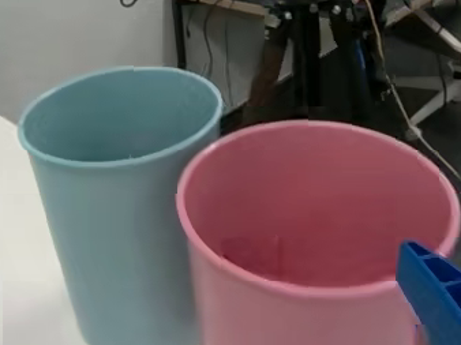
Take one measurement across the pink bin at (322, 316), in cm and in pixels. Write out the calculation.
True size ≈ 12.8 cm
Edge pixels: (194, 282), (416, 342)
Size in pixels = √((416 - 194)² + (342 - 282)²) = 230 px
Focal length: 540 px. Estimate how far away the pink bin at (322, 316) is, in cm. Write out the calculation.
Depth = focal length × true size / size in pixels = 540 × 12.8 / 230 = 30.1 cm
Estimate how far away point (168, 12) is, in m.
2.01
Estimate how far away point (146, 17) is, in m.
1.94
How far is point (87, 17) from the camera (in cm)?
175.2
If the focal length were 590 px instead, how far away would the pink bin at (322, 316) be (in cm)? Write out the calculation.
Depth = focal length × true size / size in pixels = 590 × 12.8 / 230 = 32.8 cm
